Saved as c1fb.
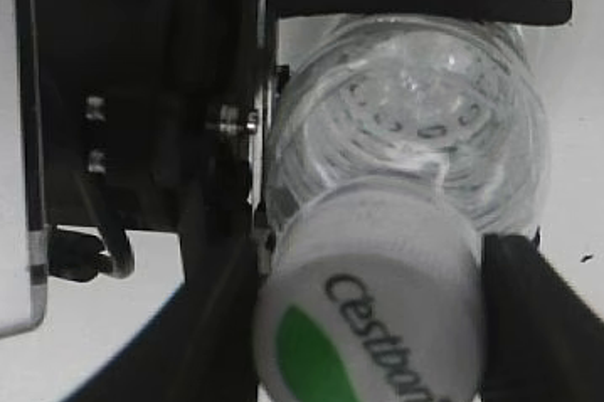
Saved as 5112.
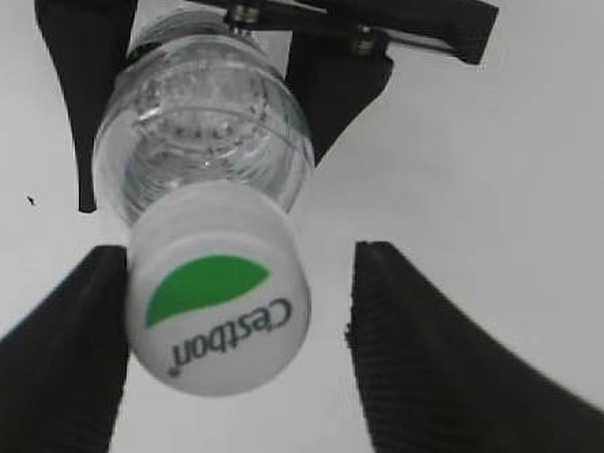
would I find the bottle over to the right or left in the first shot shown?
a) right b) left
a
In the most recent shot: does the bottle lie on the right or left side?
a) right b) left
b
